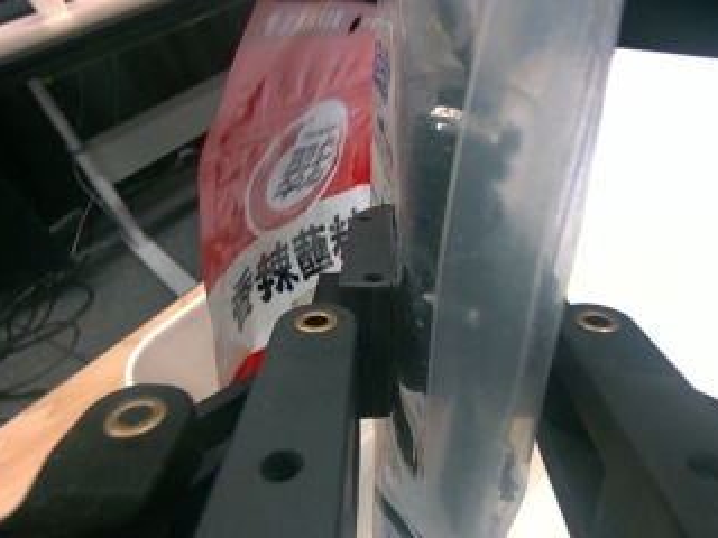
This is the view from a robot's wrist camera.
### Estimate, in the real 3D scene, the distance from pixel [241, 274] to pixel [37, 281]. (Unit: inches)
~68.9 inches

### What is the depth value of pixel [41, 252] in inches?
~59.4 inches

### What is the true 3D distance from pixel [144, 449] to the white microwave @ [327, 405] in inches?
not in frame

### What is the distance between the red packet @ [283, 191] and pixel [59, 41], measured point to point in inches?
~38.6 inches

